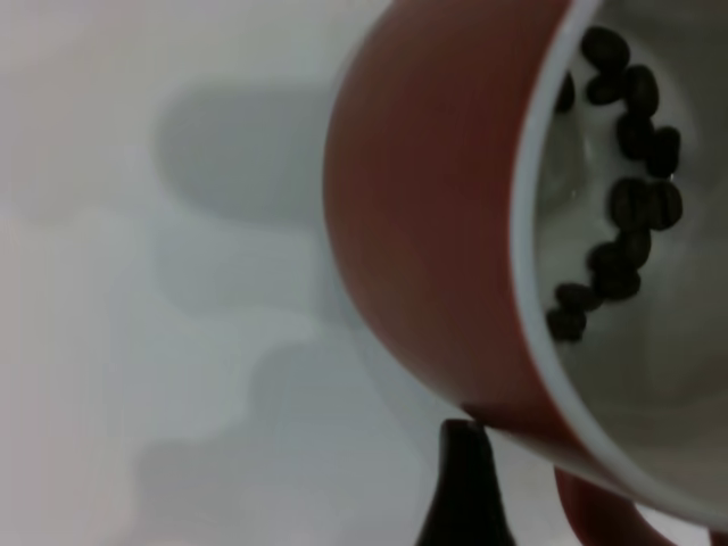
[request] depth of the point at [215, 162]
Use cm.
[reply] About 14.7 centimetres
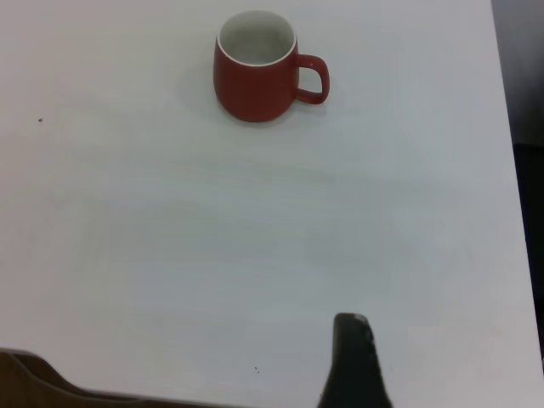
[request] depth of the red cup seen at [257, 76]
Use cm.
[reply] About 50.3 centimetres
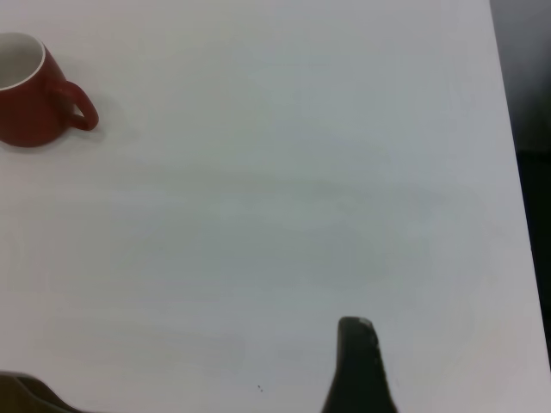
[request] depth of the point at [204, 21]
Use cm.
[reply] About 64.8 centimetres
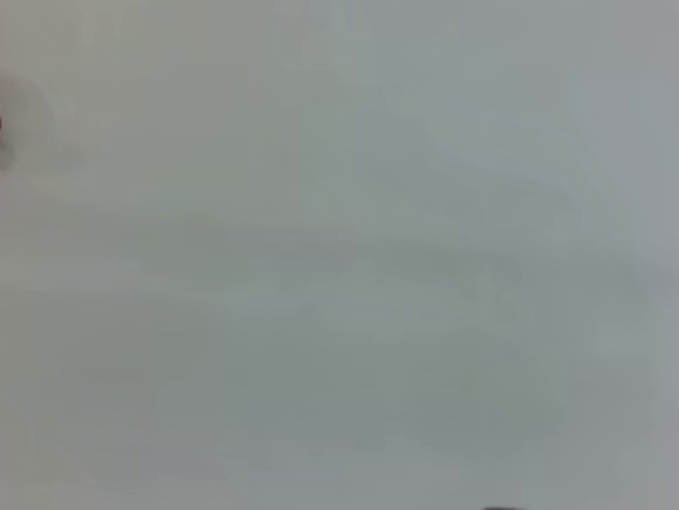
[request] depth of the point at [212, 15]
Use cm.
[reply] About 62.2 centimetres
